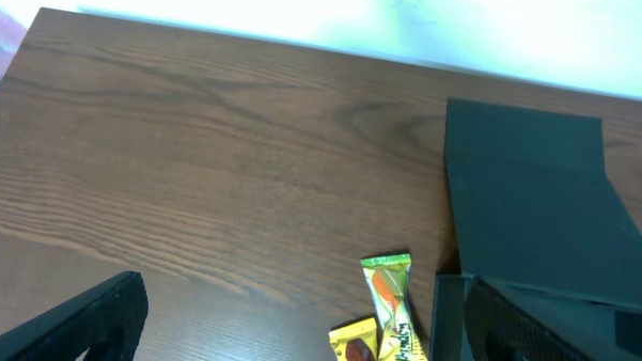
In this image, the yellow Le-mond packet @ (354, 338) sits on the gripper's right.
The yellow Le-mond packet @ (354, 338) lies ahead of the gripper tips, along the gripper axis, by 19.2 cm.
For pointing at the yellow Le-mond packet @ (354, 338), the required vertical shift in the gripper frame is down.
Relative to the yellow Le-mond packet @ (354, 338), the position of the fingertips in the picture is higher.
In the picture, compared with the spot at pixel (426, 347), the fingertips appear higher.
